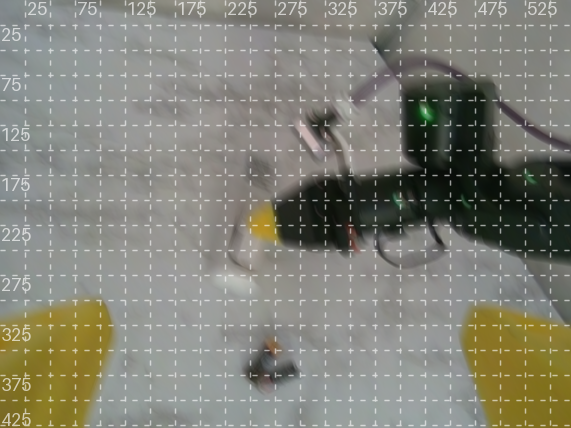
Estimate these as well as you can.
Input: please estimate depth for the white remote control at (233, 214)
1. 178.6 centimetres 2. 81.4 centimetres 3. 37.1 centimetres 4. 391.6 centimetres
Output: 3. 37.1 centimetres
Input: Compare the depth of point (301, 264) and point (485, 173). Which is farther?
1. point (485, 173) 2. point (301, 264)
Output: 2. point (301, 264)
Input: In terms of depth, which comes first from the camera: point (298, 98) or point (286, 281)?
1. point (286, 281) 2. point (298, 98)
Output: 1. point (286, 281)
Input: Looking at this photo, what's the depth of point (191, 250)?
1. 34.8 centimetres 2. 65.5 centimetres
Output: 1. 34.8 centimetres
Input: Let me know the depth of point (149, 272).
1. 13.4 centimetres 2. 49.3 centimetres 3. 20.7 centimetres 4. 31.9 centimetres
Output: 4. 31.9 centimetres
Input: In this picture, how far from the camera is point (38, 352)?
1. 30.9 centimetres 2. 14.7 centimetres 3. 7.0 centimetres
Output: 3. 7.0 centimetres
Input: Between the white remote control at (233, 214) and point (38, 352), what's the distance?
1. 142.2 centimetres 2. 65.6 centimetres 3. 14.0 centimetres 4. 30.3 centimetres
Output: 4. 30.3 centimetres
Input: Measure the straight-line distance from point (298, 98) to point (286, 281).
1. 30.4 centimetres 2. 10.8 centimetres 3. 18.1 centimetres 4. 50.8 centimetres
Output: 1. 30.4 centimetres
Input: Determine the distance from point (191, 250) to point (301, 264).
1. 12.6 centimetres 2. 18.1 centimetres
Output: 1. 12.6 centimetres
